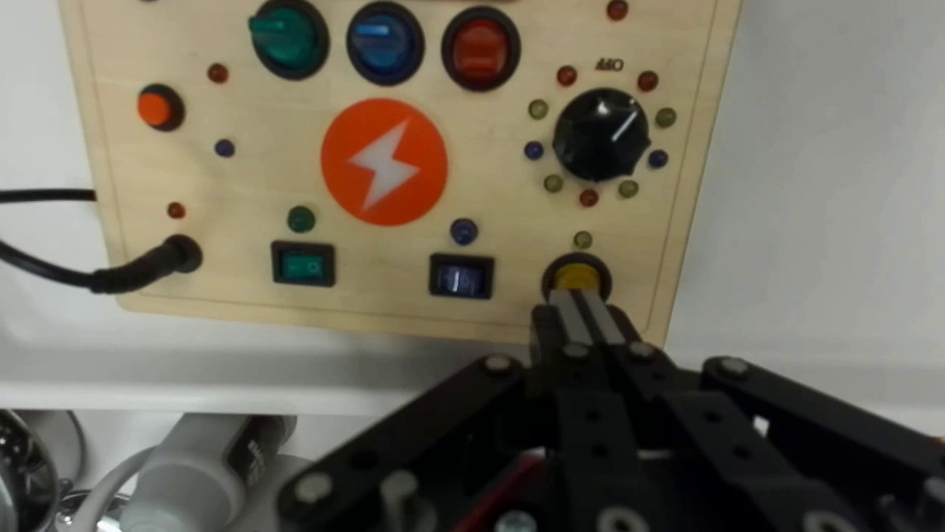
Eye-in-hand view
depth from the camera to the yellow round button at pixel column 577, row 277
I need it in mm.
It's 168 millimeters away.
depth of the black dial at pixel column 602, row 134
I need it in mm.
It's 148 millimeters away.
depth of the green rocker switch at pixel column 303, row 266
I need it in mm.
It's 180 millimeters away.
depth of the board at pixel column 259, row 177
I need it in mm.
It's 171 millimeters away.
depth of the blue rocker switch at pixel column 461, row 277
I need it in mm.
It's 173 millimeters away.
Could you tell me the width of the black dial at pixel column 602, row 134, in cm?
That'd be about 2.5 centimeters.
